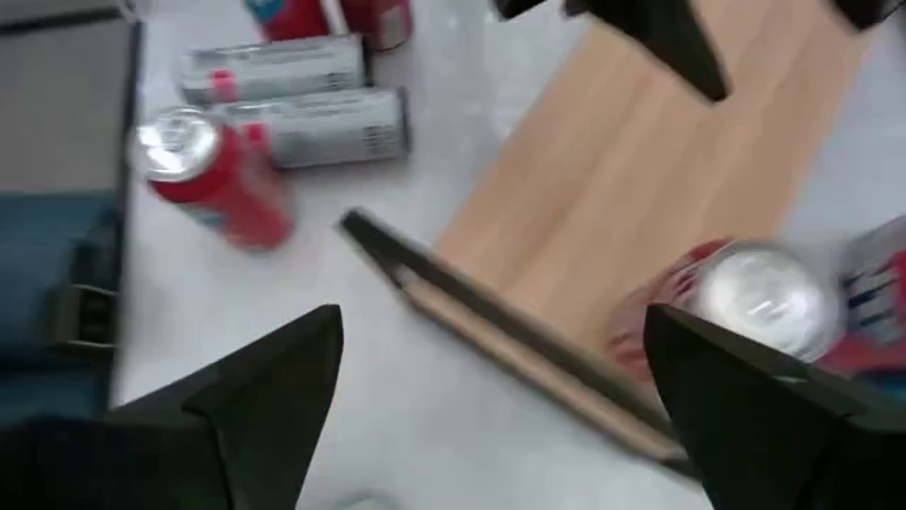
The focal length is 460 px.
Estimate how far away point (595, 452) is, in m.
0.325
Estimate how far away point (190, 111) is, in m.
0.289
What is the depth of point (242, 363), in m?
0.072
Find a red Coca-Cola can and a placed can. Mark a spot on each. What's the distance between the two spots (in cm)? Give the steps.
Red Coca-Cola can: at (375, 23), depth ≈ 39.8 cm
Placed can: at (329, 128), depth ≈ 35.3 cm
Gap in the image plane ≈ 10.8 cm
Depth gap = 39.8 - 35.3 = 4.5 cm
Total distance = sqrt(gap in the image plane^2 + depth gap^2) = sqrt(10.8^2 + 4.5^2) = 11.7 cm
